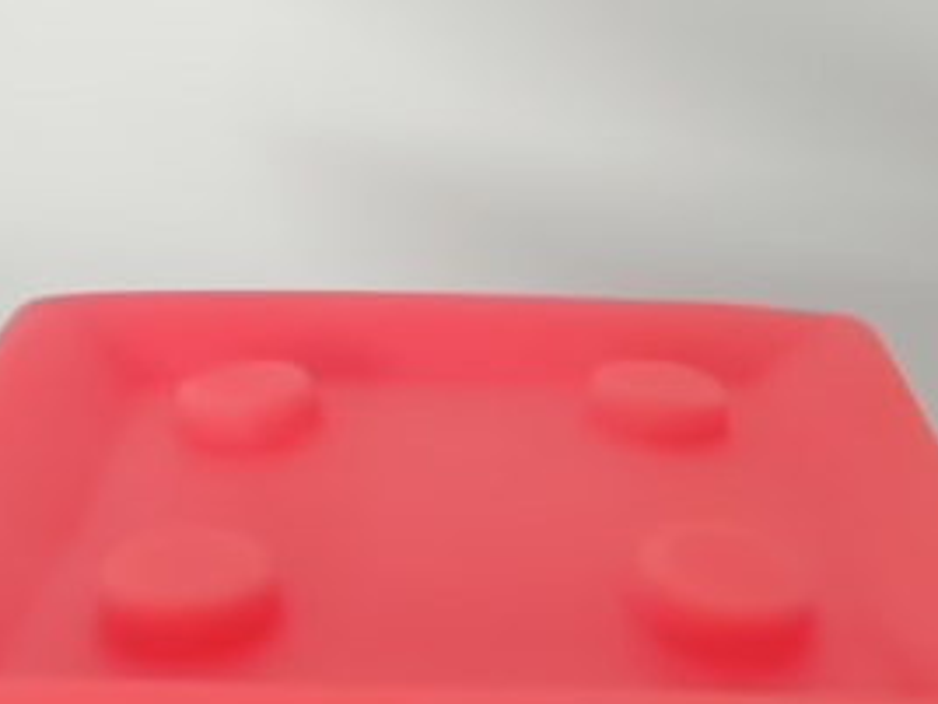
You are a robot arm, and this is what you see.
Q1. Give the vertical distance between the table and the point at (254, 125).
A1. 0.0 cm.

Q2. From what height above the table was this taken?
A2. 18.0 cm.

